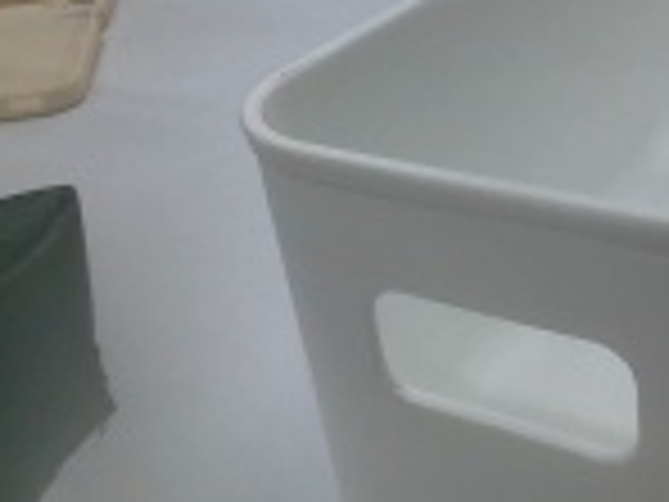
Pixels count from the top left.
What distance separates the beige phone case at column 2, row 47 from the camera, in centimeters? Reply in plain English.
The range from the camera to the beige phone case at column 2, row 47 is 50.4 cm.
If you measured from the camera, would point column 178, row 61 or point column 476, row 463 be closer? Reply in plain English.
In the comparison between point column 178, row 61 and point column 476, row 463, the closer to the camera is point column 476, row 463.
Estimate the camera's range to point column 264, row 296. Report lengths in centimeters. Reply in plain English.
The distance from the camera to point column 264, row 296 comes out to 28.9 cm.
